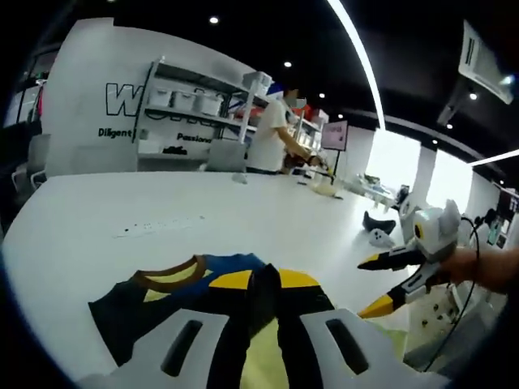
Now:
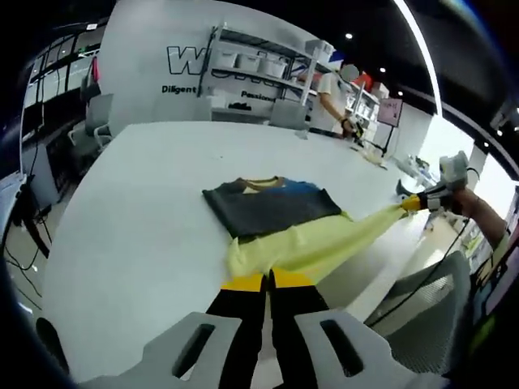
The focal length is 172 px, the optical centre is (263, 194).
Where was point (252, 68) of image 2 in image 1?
[187, 107]
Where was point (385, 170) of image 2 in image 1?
[341, 200]
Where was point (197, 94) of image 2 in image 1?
[132, 138]
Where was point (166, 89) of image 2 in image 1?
[102, 132]
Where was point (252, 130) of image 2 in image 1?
[182, 179]
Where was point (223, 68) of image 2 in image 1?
[158, 108]
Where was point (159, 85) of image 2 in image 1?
[96, 128]
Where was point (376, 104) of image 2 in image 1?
[317, 131]
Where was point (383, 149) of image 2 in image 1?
[332, 175]
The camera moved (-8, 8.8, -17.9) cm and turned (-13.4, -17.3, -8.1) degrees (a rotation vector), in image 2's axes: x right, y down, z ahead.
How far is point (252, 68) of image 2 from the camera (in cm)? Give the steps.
Match in image 1: (187, 107)
Lens distortion: too large to triangulate
Depth: about 182.5 cm
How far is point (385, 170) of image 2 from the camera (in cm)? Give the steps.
Match in image 1: (341, 200)
Lens distortion: too large to triangulate
Depth: about 109.5 cm
